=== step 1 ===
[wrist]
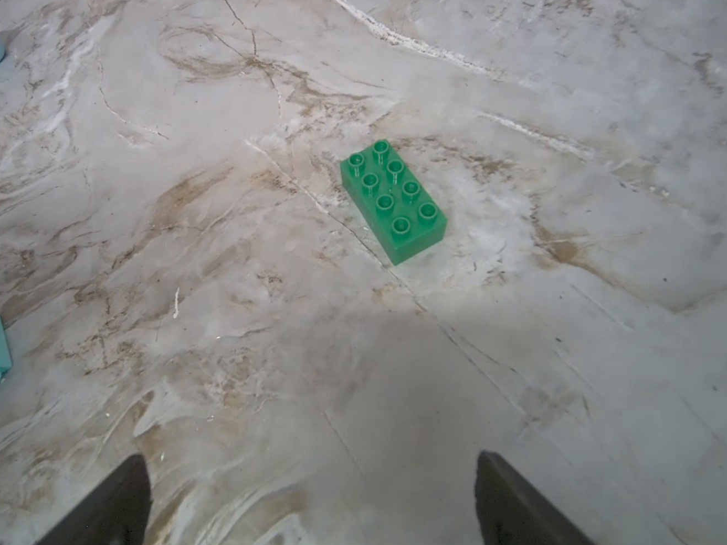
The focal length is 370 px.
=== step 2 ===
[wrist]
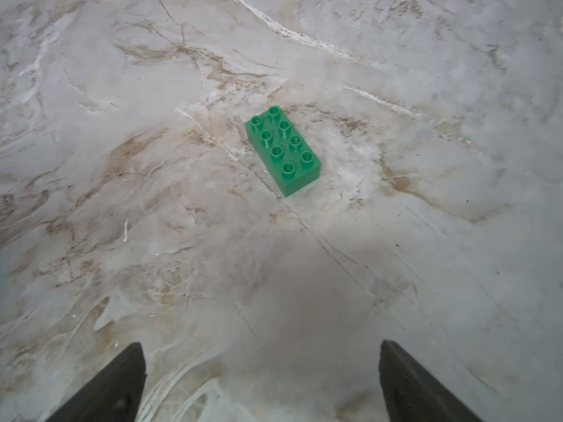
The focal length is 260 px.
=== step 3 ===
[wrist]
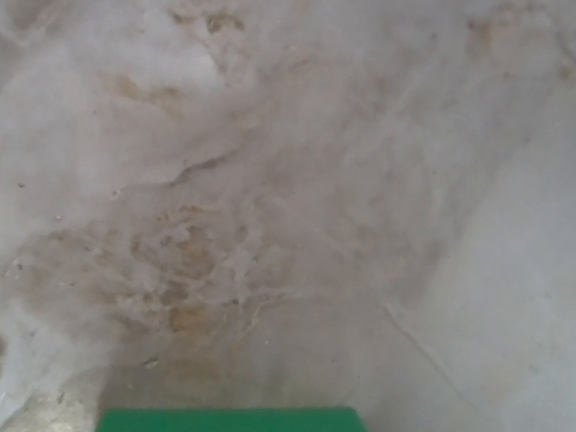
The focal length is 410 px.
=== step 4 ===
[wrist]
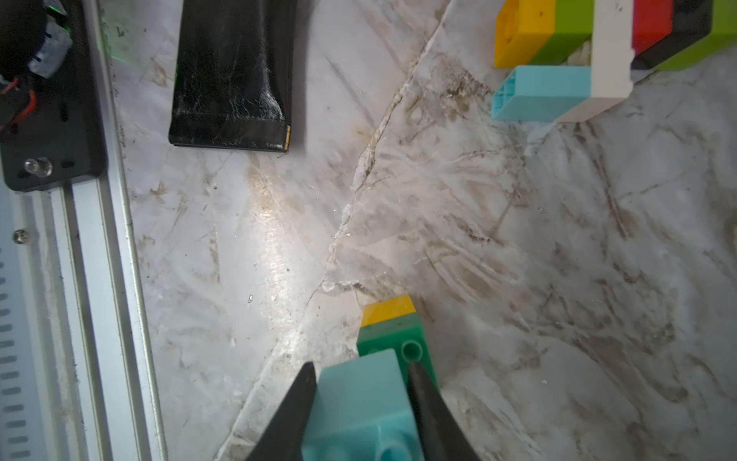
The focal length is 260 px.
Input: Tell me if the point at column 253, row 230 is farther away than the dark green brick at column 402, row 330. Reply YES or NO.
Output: YES
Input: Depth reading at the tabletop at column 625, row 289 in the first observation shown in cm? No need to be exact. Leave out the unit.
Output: 20
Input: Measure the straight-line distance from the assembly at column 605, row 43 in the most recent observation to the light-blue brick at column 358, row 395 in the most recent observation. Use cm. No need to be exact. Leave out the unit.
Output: 20
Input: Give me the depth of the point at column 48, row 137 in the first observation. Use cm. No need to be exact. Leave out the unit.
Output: 27
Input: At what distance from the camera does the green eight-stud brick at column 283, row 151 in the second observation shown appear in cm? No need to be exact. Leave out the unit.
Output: 19
